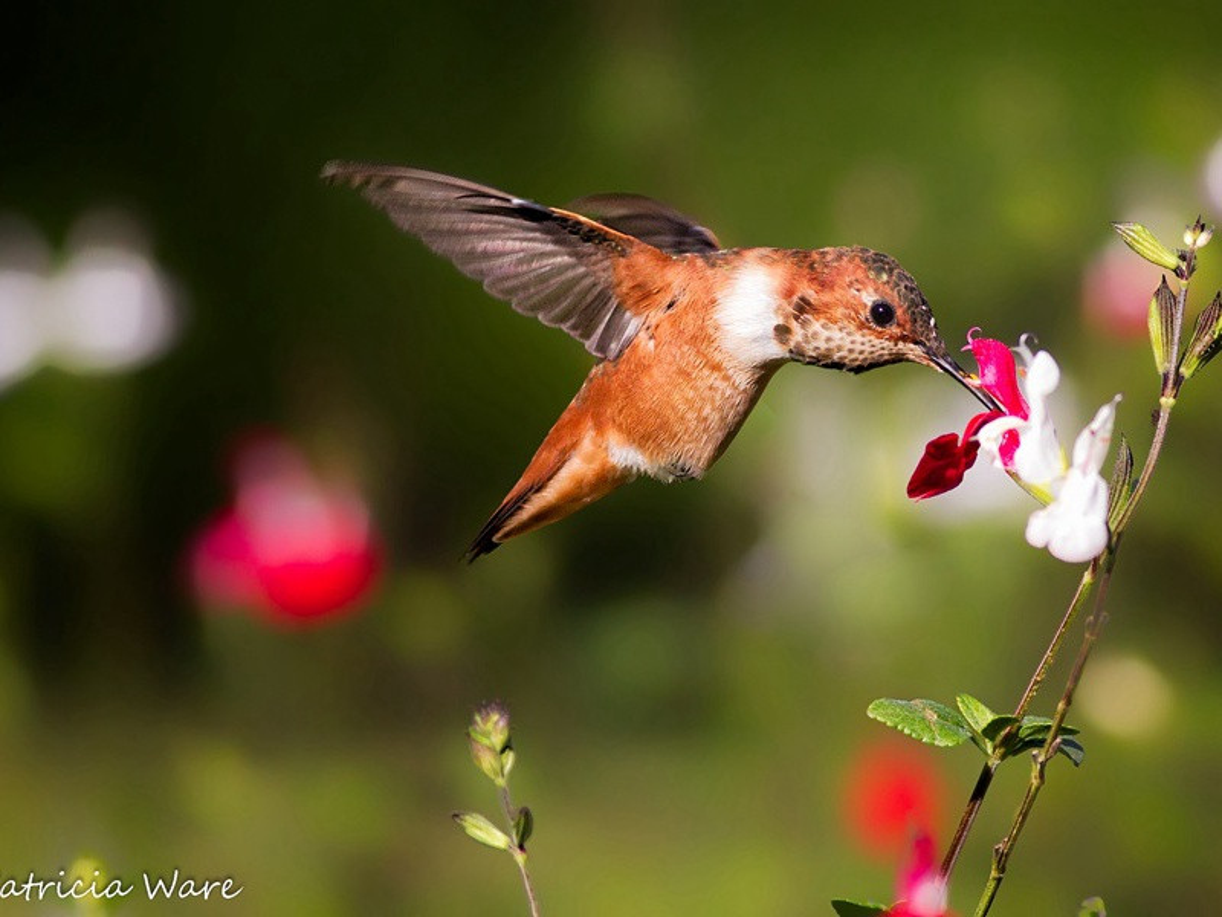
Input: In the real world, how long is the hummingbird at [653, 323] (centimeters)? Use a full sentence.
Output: Lengthwise, the hummingbird at [653, 323] comes in at around 10 cm.
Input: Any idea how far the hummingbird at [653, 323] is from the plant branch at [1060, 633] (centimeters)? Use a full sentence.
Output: distance from the hummingbird at [653, 323] to the plant branch at [1060, 633] is roughly 10 cm
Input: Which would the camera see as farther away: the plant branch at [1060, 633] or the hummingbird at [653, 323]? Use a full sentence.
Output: Of the plant branch at [1060, 633] and the hummingbird at [653, 323], the one sitting further away is the hummingbird.
